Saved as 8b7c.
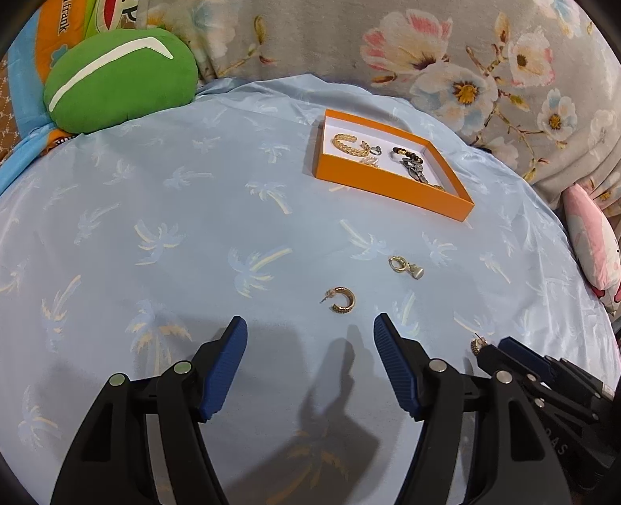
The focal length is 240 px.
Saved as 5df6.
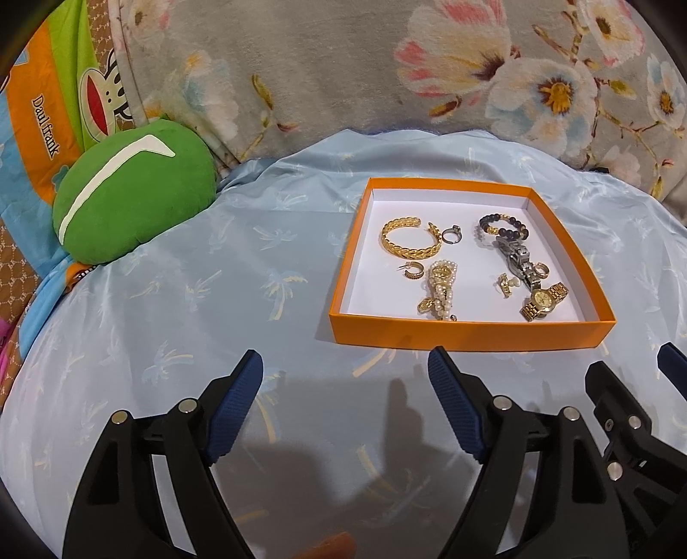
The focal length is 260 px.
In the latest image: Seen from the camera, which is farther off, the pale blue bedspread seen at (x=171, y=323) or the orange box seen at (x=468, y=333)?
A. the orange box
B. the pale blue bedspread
B

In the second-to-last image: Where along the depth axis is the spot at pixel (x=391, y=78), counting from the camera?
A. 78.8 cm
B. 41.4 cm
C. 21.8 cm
B

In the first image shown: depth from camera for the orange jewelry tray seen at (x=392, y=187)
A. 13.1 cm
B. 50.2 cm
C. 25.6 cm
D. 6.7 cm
C

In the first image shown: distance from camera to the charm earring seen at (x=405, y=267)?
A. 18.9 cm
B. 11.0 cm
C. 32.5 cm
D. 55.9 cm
A

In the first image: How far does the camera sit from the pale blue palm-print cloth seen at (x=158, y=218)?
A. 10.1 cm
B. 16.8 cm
B

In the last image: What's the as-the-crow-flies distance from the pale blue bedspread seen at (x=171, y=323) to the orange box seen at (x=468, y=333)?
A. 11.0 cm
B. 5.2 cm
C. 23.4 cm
C

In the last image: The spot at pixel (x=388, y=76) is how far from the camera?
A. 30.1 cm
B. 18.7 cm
A

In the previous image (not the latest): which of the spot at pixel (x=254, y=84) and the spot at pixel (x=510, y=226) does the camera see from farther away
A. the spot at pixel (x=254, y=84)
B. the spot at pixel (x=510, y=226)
A

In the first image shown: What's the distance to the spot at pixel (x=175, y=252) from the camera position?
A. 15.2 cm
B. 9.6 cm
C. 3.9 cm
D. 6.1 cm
A

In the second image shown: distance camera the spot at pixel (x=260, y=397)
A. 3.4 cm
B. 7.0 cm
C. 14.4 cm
C

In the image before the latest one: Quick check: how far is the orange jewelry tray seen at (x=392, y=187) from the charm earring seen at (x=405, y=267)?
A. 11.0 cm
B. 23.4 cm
A

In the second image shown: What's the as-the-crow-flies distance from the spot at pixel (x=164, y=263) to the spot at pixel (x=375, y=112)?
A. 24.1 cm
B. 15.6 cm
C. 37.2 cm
C

